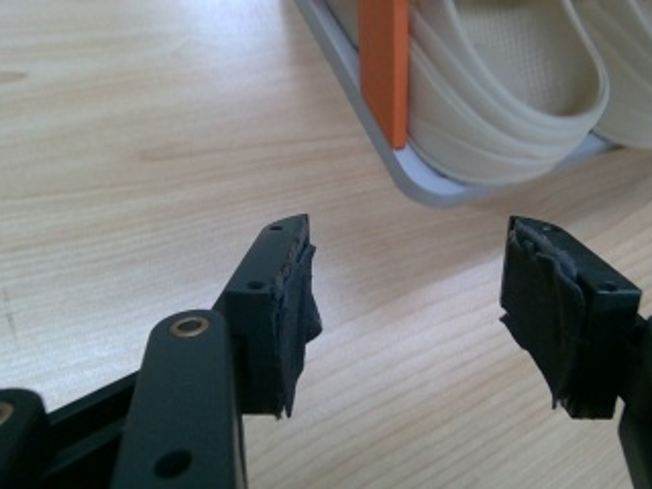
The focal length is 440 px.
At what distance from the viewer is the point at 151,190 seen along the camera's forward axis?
0.193 m

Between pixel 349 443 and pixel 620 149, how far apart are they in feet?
0.797

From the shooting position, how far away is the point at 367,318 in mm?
187

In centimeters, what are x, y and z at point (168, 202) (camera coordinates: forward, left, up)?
(19.2, 6.6, 1.8)

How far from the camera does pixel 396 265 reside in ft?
0.655

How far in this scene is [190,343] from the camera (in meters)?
0.069

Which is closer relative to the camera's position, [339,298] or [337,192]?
[339,298]

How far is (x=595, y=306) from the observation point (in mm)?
70

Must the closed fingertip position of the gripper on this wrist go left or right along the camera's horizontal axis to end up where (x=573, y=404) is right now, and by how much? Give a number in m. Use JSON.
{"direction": "right", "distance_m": 0.026}

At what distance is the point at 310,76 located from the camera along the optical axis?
23.7 cm

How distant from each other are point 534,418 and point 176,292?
0.157 meters

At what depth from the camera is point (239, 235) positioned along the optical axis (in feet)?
0.630

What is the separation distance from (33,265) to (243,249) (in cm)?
7.5

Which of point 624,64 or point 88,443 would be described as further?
point 624,64

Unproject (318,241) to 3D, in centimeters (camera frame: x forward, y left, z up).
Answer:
(19.8, 0.3, 0.1)

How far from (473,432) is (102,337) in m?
0.146

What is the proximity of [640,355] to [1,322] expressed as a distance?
18.9 cm

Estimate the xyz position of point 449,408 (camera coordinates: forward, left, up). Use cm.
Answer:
(17.7, -5.1, -6.7)

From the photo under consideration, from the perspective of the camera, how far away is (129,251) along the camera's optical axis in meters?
0.181

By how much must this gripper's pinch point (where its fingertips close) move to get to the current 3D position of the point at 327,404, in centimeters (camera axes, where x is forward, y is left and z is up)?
(5.9, 1.9, -5.9)

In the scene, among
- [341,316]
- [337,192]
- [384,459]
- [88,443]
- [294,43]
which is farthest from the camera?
[294,43]

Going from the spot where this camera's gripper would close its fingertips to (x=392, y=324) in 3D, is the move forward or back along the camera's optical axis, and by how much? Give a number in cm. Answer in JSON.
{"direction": "forward", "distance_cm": 7.7}

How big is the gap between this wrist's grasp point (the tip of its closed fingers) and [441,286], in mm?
97

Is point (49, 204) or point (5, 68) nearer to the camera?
point (49, 204)

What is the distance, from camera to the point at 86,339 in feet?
0.540

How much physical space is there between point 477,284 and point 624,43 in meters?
0.148

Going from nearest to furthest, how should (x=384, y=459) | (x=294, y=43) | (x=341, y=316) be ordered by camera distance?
(x=384, y=459), (x=341, y=316), (x=294, y=43)
